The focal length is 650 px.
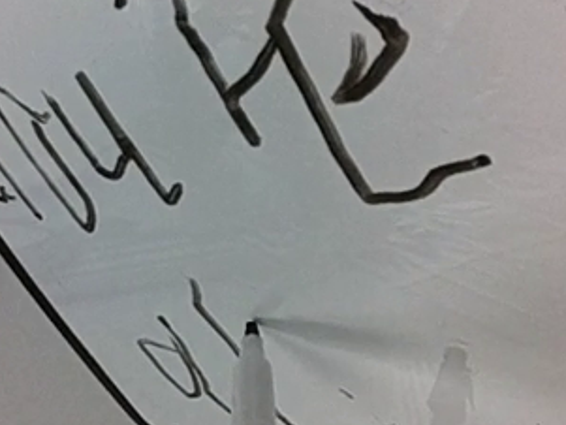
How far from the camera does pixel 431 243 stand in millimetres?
105

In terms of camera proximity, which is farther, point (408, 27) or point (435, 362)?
point (435, 362)

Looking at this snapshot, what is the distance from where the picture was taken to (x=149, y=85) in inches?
4.26

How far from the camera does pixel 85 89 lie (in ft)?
0.379

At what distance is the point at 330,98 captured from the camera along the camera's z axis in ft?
0.310

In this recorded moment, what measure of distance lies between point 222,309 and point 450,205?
0.066 metres

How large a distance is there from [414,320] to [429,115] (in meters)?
0.046

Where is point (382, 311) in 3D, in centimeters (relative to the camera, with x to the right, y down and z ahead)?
(1.9, 1.9, 12.2)

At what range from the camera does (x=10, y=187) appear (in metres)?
0.152

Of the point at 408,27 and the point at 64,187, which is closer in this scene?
the point at 408,27

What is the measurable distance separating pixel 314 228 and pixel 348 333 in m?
0.029

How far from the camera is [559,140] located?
0.082m

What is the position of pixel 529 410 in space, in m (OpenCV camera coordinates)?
(0.051, 0.041, 0.124)

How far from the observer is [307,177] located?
4.22 inches

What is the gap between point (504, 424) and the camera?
13.0 centimetres

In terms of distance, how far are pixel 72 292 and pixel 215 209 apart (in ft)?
0.239

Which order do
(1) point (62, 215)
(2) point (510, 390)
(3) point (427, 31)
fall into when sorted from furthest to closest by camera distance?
(1) point (62, 215), (2) point (510, 390), (3) point (427, 31)

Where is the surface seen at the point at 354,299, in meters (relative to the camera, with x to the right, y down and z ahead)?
(0.014, 0.017, 0.123)

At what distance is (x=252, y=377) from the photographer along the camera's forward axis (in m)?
0.128

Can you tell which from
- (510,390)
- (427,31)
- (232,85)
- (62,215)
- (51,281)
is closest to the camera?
(427,31)

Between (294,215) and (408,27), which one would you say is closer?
(408,27)

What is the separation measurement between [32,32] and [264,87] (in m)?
0.048

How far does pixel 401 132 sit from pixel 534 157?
20mm
